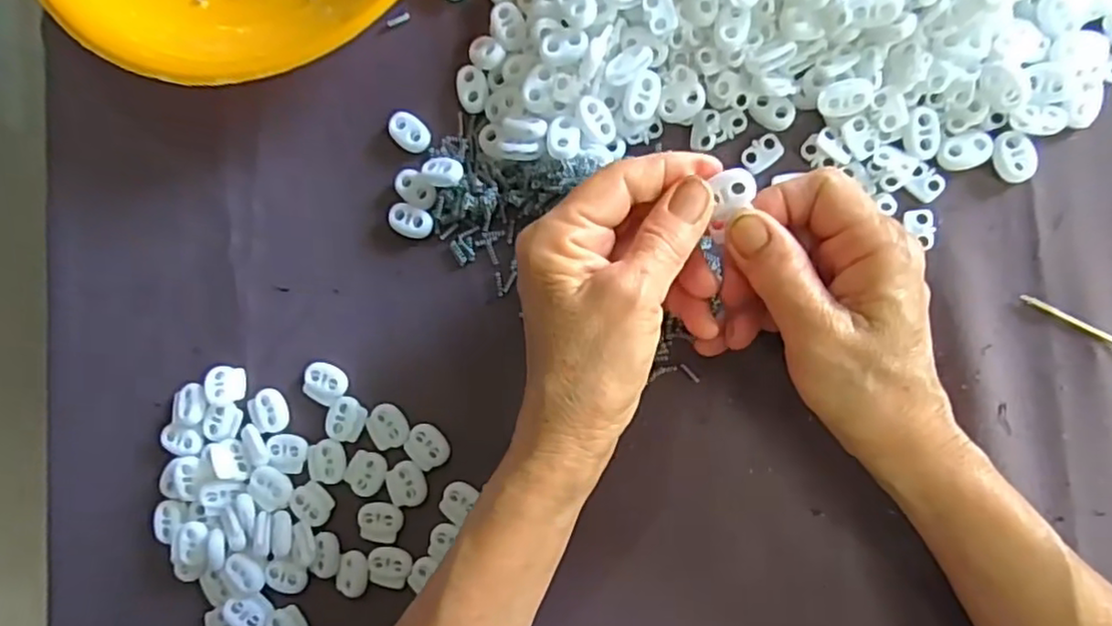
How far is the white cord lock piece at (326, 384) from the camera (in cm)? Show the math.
Opposite edges: (303, 384), (348, 384)
True size ≈ 2.3 cm
Size in pixels = 348 − 303 = 45 px
Focal length ≈ 660 px
Depth = focal length × true size / size in pixels = 660 × 2.3 / 45 = 33.7 cm
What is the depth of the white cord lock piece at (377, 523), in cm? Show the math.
Opposite edges: (357, 522), (403, 522)
True size ≈ 2.3 cm
Size in pixels = 403 − 357 = 46 px
Depth = focal length × true size / size in pixels = 660 × 2.3 / 46 = 33.0 cm
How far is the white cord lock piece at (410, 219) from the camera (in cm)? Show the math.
Opposite edges: (387, 220), (433, 220)
True size ≈ 2.3 cm
Size in pixels = 433 − 387 = 46 px
Depth = focal length × true size / size in pixels = 660 × 2.3 / 46 = 33.0 cm
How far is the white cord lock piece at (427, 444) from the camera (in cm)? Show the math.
Opposite edges: (411, 427), (446, 462)
True size ≈ 2.4 cm
Size in pixels = √((446 − 411)² + (462 − 427)²) = 49 px
Depth = focal length × true size / size in pixels = 660 × 2.4 / 49 = 32.3 cm
